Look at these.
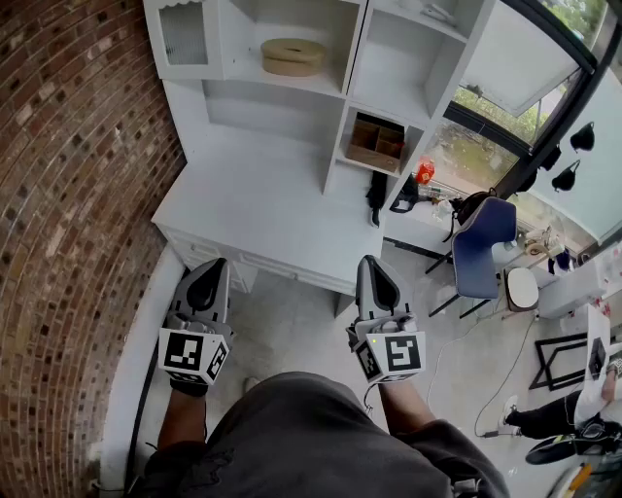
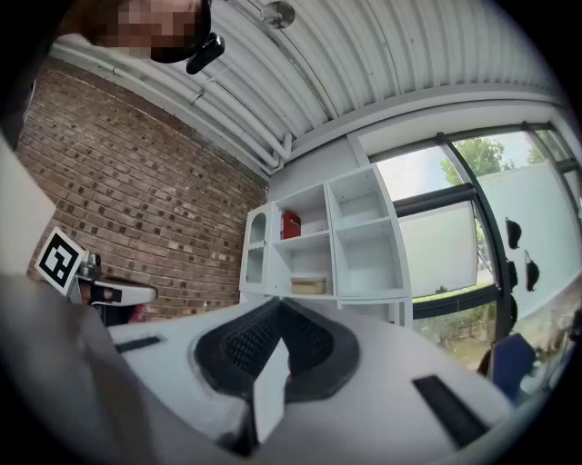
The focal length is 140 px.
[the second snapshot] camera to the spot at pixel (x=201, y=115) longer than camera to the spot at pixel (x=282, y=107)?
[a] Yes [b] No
[b] No
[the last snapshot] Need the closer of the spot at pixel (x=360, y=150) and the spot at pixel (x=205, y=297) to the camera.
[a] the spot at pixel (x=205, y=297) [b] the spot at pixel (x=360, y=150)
[a] the spot at pixel (x=205, y=297)
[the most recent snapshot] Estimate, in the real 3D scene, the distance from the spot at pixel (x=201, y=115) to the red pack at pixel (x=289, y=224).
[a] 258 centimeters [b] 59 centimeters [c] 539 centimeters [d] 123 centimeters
[d] 123 centimeters
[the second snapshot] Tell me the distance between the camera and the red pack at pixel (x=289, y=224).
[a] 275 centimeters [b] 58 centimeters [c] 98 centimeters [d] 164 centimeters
[c] 98 centimeters
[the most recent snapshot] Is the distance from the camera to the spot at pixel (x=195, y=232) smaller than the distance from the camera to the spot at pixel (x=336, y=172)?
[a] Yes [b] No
[a] Yes
